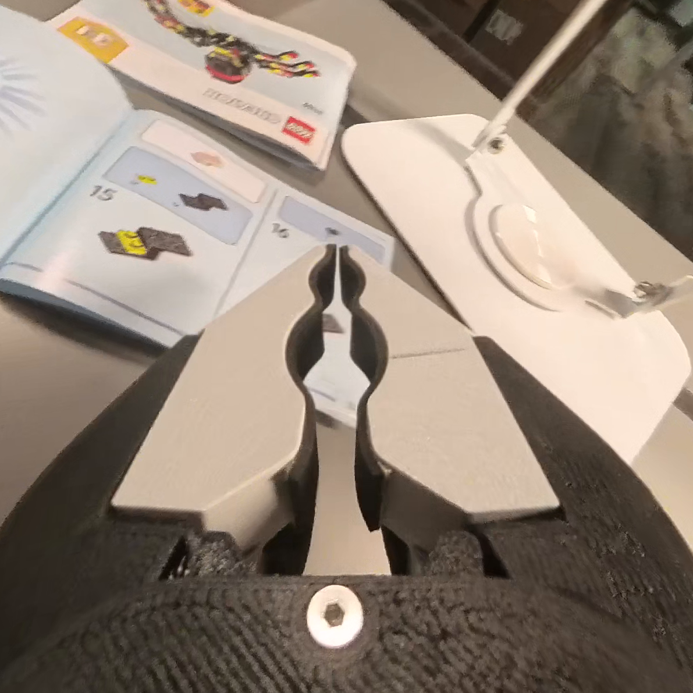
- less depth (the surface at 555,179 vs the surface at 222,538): The surface at 222,538.
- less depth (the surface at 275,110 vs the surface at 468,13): The surface at 275,110.
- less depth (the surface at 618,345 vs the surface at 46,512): The surface at 46,512.
